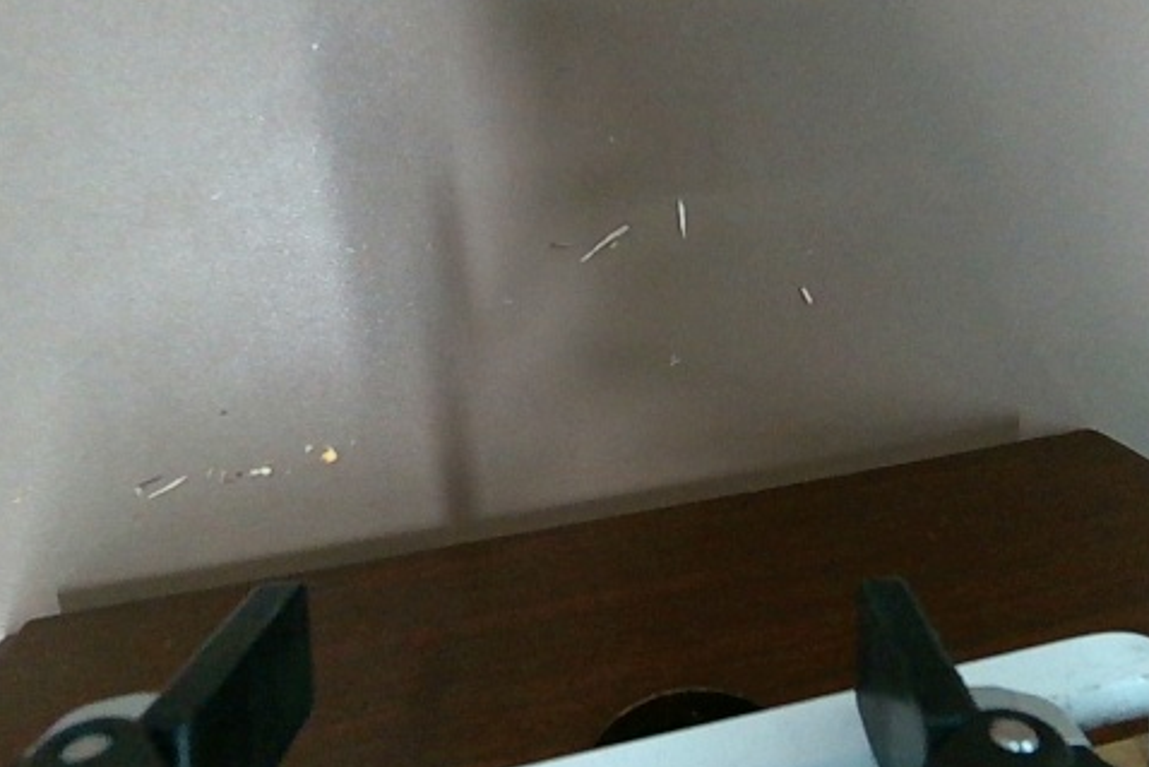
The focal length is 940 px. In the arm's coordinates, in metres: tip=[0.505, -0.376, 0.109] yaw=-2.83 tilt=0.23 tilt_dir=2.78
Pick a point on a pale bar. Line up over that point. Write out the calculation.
Pale bar: at (707, 760)
Where the gripper would land: (533, 376)
Error right in the picture ≈ 0.017 m
Error up in the picture ≈ -0.013 m
Picture right, in the arm's axes = (cos(yaw), sin(yaw)) = (cos(-2.83), sin(-2.83)) = (-0.952, -0.307)
Picture up, in the arm's axes = (-sin(yaw), cos(yaw)) = (0.307, -0.952)
Move = error right × picture right + error up × picture up = 0.017 × (-0.952, -0.307) + (-0.013) × (0.307, -0.952) = (-0.020, 0.007) m
New position = tip + move = (0.505, -0.376) + (-0.020, 0.007) = (0.485, -0.369) m
Distance to move = √((-0.020)² + 0.007²) = 0.021 m
Lined up before moving (within 0.02 m)? 0.021 ≥ 0.02, so no
